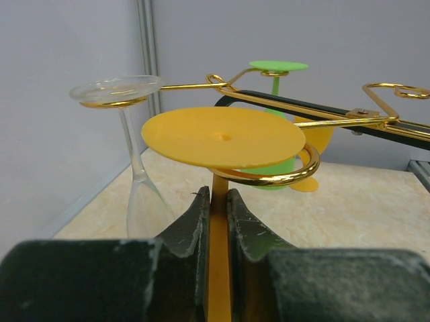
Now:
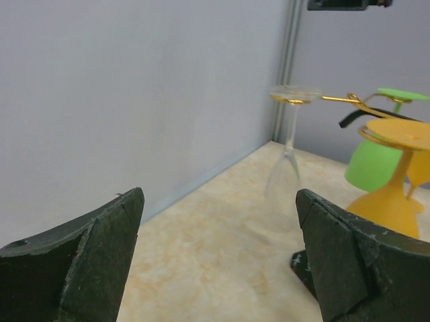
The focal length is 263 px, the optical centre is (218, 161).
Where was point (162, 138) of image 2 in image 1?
out of view
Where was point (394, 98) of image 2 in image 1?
[269, 72]
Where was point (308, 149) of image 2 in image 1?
hidden
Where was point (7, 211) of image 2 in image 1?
out of view
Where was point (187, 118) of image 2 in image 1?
[1, 144]
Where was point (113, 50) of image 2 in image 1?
out of view
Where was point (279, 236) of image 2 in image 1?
hidden
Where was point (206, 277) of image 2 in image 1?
out of view
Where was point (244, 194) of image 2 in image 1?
[122, 225]
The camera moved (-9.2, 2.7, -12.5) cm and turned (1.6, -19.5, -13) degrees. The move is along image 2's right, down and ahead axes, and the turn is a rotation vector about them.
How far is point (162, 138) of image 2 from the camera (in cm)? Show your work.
Match in image 1: out of view, so can't triangulate
Estimated depth ≈ 54.0 cm
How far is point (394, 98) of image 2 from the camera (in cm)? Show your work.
Match in image 1: (269, 72)
Lens distortion: small
Without the rotation = (269, 72) rotated by (-1.6, 19.5, 13) degrees = (393, 94)
Parallax in y = 94 - 98 = -4 px, too small to triangulate
Estimated depth ≈ 40.1 cm
